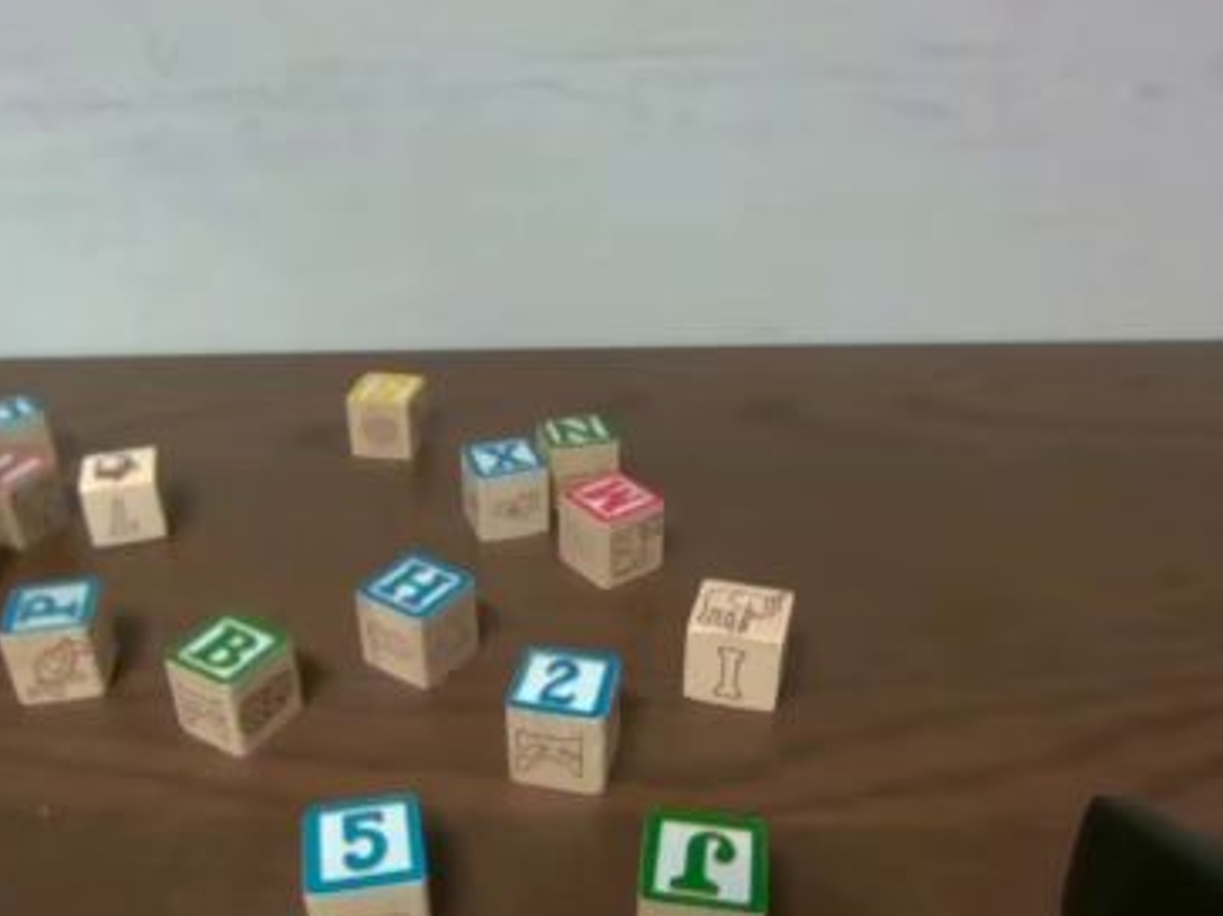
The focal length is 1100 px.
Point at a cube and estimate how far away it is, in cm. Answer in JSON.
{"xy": [416, 607], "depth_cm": 35.9}
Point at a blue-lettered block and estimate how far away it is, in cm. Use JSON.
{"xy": [55, 621], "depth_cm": 36.0}
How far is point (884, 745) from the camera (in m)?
0.339
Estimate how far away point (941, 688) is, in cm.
36.1
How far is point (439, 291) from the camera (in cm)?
60.6
